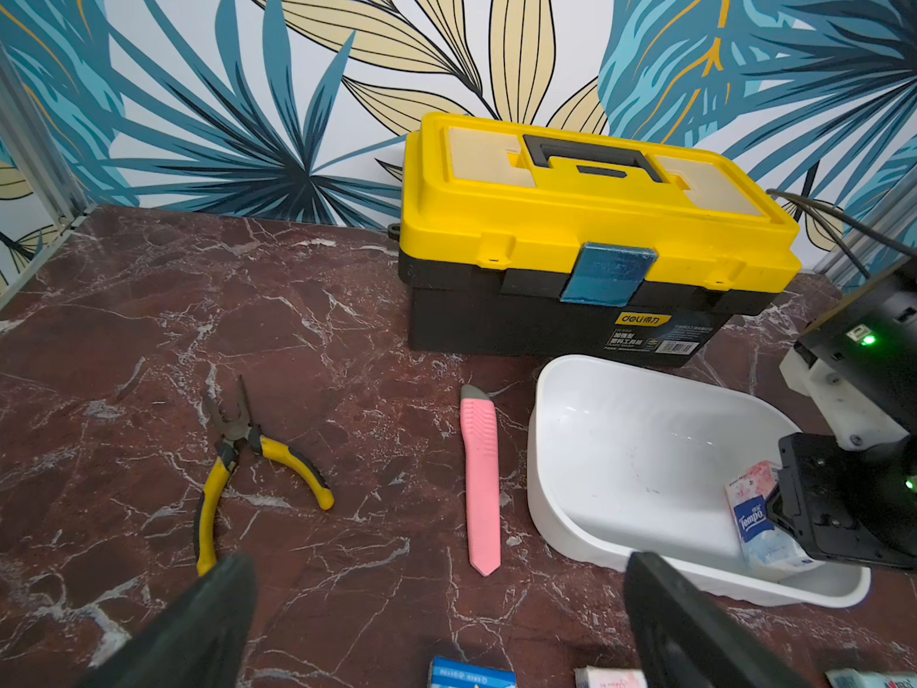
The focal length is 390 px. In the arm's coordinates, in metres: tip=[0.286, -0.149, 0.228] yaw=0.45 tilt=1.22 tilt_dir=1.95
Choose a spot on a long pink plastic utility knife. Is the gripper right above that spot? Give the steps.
Long pink plastic utility knife: pixel (476, 405)
Spot straight below the gripper: (375, 671)
Error right in the image ≈ 0.076 m
Error up in the image ≈ 0.190 m
Image right, in the arm's axes = (cos(yaw), sin(yaw)) = (cos(0.45), sin(0.45)) = (0.900, 0.435)
Image up, in the arm's axes = (-sin(yaw), cos(yaw)) = (-0.435, 0.900)
Move = error right · image right + error up · image up = 0.076 · (0.900, 0.435) + 0.190 · (-0.435, 0.900) = (-0.014, 0.204) m
Goal = tip + move = (0.286, -0.149) + (-0.014, 0.204) = (0.272, 0.055) m
Length of the move = √((-0.014)² + 0.204²) = 0.204 m
Lined up (within 0.02 m)? 0.204 ≥ 0.02, so no
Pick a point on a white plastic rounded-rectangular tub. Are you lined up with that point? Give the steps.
White plastic rounded-rectangular tub: pixel (643, 440)
Spot straight below the gripper: (375, 671)
Error right in the image ≈ 0.248 m
Error up in the image ≈ 0.172 m
Image right, in the arm's axes = (cos(yaw), sin(yaw)) = (cos(0.45), sin(0.45)) = (0.900, 0.435)
Image up, in the arm's axes = (-sin(yaw), cos(yaw)) = (-0.435, 0.900)
Move = error right · image right + error up · image up = 0.248 · (0.900, 0.435) + 0.172 · (-0.435, 0.900) = (0.148, 0.263) m
Goal = tip + move = (0.286, -0.149) + (0.148, 0.263) = (0.434, 0.114) m
Length of the move = √(0.148² + 0.263²) = 0.302 m
Lined up (within 0.02 m)? 0.302 ≥ 0.02, so no
